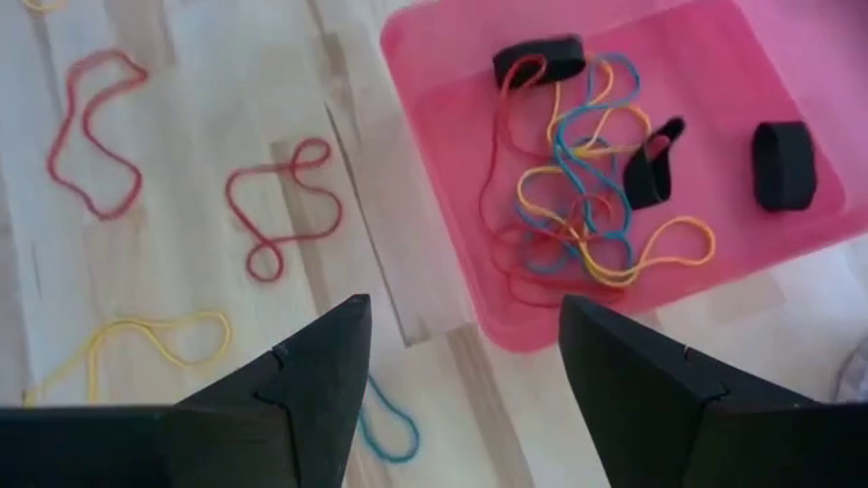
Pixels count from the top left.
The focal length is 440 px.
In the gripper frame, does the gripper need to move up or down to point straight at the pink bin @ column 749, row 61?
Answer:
up
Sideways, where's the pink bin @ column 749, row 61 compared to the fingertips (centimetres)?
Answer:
right by 20.0
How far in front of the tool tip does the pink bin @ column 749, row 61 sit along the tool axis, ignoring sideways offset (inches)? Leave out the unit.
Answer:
8.6
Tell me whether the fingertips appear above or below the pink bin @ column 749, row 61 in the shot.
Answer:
below
